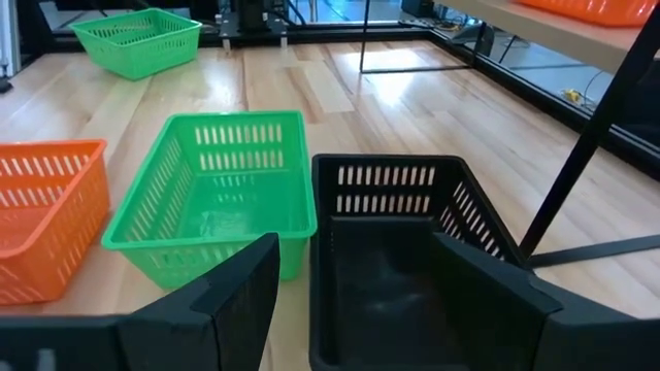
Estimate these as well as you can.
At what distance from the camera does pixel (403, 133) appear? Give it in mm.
393 millimetres
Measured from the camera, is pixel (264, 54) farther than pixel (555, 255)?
yep
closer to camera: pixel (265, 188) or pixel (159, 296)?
pixel (159, 296)
